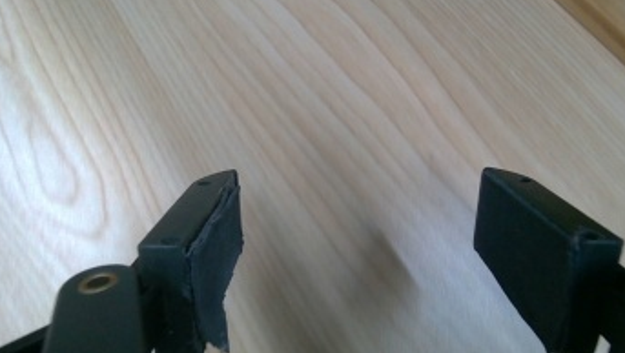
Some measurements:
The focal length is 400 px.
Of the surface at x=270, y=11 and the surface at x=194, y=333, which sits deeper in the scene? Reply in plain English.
In terms of distance to the camera, between the surface at x=270, y=11 and the surface at x=194, y=333 the larger belongs to the surface at x=270, y=11.
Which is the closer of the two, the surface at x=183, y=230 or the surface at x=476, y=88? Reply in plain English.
Of the surface at x=183, y=230 and the surface at x=476, y=88, the lower depth value goes to the surface at x=183, y=230.
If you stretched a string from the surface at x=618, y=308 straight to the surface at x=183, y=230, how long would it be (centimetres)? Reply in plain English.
distance from the surface at x=618, y=308 to the surface at x=183, y=230 is roughly 7.4 cm
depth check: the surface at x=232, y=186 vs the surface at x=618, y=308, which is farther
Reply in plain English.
Of the surface at x=232, y=186 and the surface at x=618, y=308, the one farther from the camera is the surface at x=232, y=186.
